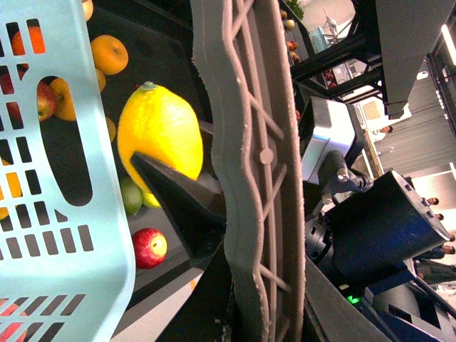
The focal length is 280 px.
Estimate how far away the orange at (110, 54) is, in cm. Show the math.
Real size ≈ 7.5 cm
Endpoints: (106, 35), (114, 73)
Apparent size = sqrt((114 - 106)^2 + (73 - 35)^2) = 39 px
Distance = focal length * real size / apparent size = 280 * 7.5 / 39 = 53.8 cm
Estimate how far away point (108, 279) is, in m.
0.22
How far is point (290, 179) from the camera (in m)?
0.07
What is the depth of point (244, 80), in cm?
6.0
